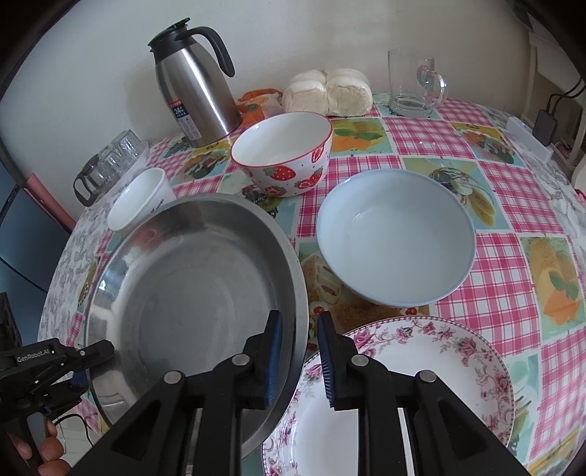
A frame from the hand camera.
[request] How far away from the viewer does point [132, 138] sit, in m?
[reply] 0.443
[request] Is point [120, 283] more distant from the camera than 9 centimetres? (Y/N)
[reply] Y
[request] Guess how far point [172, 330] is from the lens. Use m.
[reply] 0.165
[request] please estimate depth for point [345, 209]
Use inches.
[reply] 6.7
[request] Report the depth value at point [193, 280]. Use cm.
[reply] 18.3
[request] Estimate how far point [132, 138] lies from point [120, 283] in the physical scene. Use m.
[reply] 0.529
